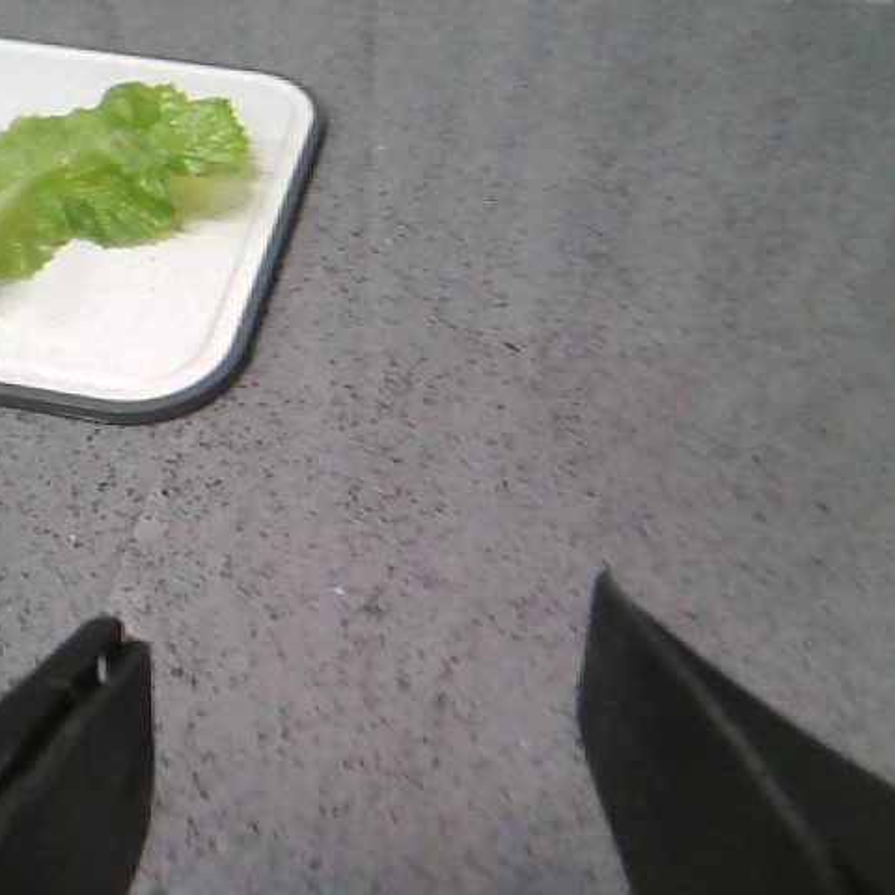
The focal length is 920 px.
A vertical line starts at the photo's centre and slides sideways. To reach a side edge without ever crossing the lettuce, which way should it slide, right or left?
right
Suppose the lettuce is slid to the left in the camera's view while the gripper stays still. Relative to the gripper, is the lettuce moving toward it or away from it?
away from it
